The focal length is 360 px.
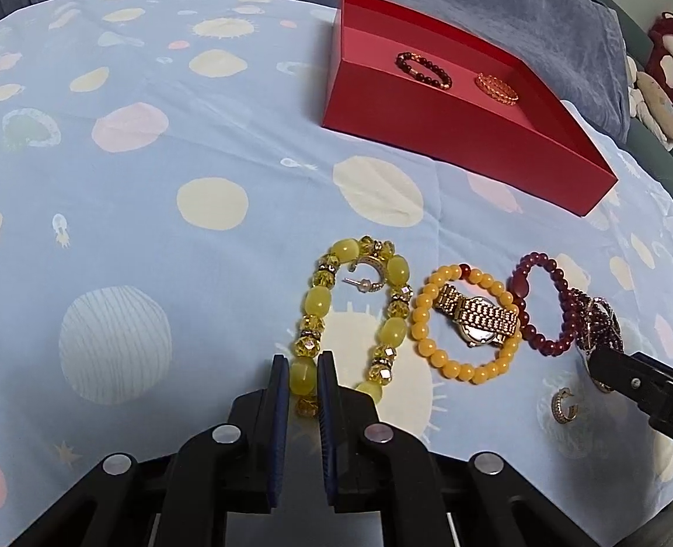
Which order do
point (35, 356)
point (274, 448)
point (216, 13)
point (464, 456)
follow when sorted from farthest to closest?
point (216, 13) > point (464, 456) > point (35, 356) > point (274, 448)

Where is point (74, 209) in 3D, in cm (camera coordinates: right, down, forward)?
(-12.3, -3.1, 13.5)

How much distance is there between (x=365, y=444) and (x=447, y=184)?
18.5 cm

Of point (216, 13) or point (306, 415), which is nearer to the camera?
point (306, 415)

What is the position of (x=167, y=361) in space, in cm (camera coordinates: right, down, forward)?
(-6.0, 3.2, 11.6)

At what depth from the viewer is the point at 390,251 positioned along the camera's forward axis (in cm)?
17.0

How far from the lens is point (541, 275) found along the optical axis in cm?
20.0

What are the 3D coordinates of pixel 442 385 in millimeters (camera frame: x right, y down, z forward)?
(46, 47, 142)

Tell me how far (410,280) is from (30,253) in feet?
0.585

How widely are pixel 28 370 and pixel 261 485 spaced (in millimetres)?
105

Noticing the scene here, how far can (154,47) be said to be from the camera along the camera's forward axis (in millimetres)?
235

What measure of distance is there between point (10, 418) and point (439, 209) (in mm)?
233

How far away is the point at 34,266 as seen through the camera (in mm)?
115

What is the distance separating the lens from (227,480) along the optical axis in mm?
64

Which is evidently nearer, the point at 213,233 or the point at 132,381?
the point at 132,381

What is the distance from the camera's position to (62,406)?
0.093m

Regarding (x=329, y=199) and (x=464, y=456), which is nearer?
(x=464, y=456)

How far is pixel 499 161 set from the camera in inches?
8.93

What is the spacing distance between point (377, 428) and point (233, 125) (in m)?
0.184

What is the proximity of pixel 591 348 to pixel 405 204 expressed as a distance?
15.0 cm

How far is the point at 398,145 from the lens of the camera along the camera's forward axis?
8.82 inches

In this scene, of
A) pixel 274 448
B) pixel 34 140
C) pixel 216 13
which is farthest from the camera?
pixel 216 13

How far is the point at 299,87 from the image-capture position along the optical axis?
239mm
